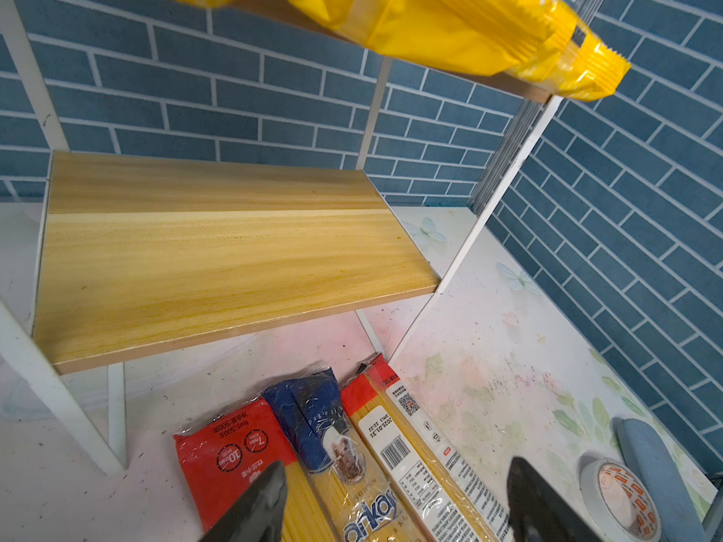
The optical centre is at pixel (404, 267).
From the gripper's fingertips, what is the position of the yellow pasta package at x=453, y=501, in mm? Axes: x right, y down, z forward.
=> (58, 151, 215)
